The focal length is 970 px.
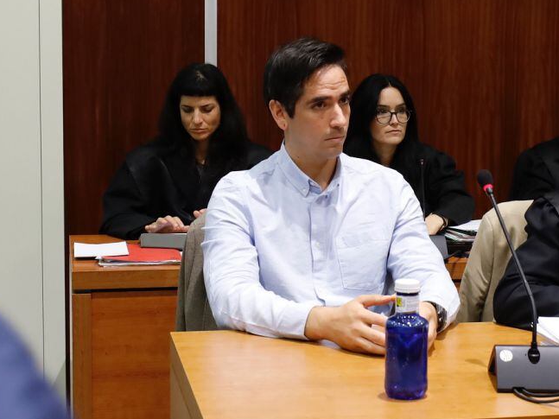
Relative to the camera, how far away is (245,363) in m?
1.91

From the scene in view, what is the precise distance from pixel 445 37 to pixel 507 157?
69 cm

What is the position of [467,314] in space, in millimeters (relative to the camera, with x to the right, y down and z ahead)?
(525, 294, 2703)

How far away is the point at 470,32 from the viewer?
4.77 metres

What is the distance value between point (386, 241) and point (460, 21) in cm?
258

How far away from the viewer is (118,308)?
3209 millimetres

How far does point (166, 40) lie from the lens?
14.9 ft

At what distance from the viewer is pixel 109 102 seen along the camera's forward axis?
4.53m

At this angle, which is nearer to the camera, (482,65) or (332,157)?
(332,157)

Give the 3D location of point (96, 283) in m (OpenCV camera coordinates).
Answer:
(-0.59, 0.24, 3.18)

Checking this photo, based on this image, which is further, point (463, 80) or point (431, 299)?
point (463, 80)

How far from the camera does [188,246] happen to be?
2.46m

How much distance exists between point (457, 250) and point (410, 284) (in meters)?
1.88

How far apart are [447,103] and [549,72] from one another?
1.80 ft

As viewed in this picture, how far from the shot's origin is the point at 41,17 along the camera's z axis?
4.35 m

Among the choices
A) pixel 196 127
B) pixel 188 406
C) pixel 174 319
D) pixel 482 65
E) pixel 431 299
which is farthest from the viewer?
pixel 482 65

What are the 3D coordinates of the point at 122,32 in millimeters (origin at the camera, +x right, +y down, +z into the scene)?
(-727, -819, 4497)

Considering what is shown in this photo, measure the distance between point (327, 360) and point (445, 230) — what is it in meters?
2.02

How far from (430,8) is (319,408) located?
342 cm

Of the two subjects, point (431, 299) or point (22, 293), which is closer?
point (431, 299)

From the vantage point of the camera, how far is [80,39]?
446 cm

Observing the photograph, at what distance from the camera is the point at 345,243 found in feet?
8.01

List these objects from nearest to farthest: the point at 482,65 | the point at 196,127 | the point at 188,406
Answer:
the point at 188,406, the point at 196,127, the point at 482,65
